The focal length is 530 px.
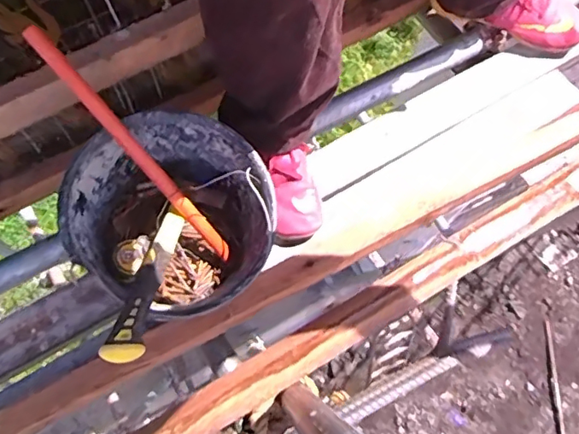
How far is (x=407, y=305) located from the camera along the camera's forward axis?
2.689ft

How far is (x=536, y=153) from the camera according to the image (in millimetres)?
872

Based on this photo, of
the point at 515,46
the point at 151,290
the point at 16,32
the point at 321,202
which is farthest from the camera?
the point at 515,46

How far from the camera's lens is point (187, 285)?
0.79 metres

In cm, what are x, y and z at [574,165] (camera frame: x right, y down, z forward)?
(47.2, -8.6, 88.6)

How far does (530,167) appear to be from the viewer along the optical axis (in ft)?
2.87

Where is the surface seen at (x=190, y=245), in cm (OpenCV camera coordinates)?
(-15.0, 4.3, 81.2)

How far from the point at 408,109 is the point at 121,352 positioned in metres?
0.65

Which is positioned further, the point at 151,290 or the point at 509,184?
the point at 509,184

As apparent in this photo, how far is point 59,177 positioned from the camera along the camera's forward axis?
0.93 m

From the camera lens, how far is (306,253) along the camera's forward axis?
30.81 inches

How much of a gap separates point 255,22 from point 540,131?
0.59m

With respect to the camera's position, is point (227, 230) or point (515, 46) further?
point (515, 46)

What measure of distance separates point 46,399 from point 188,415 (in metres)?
0.19

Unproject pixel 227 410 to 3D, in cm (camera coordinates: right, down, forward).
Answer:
(-8.7, 27.3, 75.4)

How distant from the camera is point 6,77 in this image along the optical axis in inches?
28.96

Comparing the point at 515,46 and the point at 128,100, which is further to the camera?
the point at 515,46

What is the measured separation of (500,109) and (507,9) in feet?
0.57

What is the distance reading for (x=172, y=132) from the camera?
2.416 ft

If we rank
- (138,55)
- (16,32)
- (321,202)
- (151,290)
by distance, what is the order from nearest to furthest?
(151,290)
(16,32)
(138,55)
(321,202)

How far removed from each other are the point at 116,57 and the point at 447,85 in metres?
0.58

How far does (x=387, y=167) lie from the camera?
900 mm

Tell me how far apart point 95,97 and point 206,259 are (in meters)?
0.29
